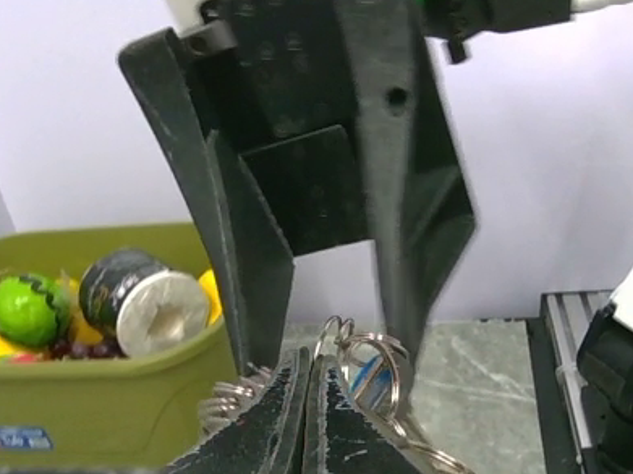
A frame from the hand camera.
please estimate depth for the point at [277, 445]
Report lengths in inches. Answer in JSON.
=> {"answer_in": 3.5}
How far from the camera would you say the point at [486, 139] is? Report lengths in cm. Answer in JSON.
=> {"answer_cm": 73.3}
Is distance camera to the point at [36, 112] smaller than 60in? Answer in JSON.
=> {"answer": true}
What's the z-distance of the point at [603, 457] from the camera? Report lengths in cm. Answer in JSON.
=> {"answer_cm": 52.7}
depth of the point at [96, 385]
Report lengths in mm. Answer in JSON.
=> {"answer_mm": 510}
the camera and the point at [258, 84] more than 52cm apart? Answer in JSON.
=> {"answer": false}
